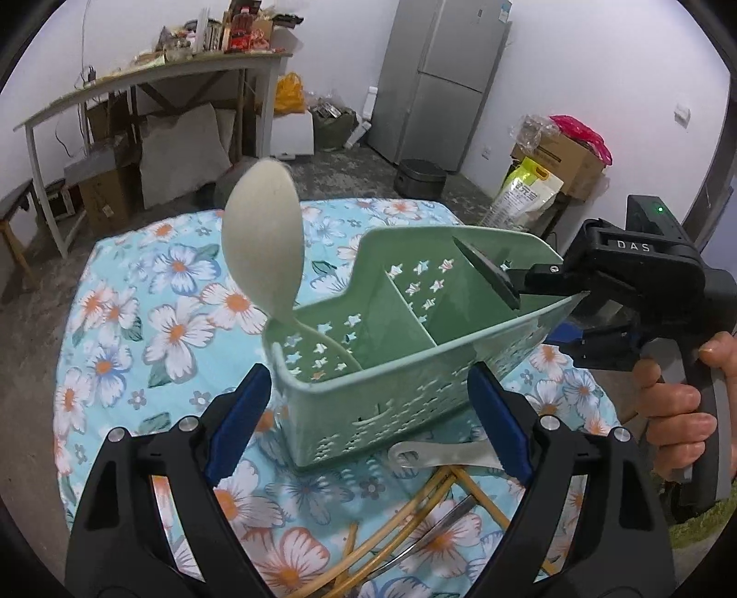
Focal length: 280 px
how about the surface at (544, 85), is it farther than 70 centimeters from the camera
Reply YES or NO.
YES.
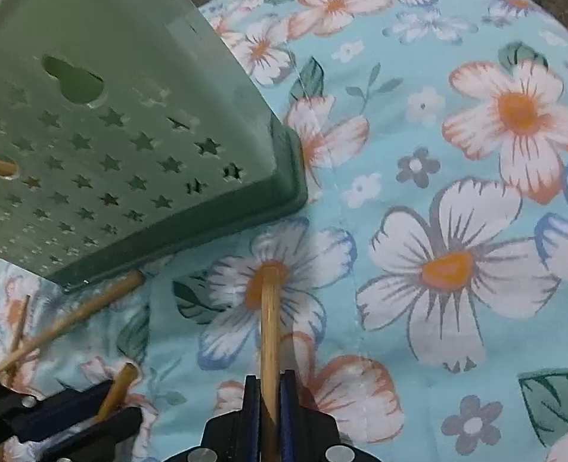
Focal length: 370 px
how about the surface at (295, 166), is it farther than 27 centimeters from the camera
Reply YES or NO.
NO.
